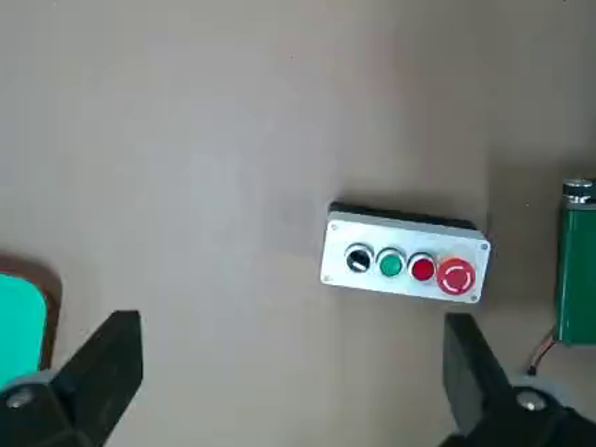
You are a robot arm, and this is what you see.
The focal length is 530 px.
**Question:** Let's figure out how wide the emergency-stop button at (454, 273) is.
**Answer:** About 0.038 meters.

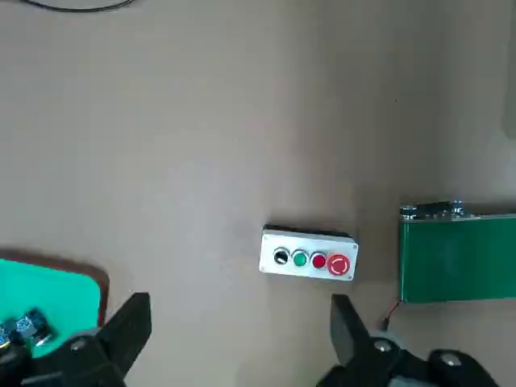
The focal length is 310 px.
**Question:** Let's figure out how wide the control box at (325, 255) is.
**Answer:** About 0.080 meters.

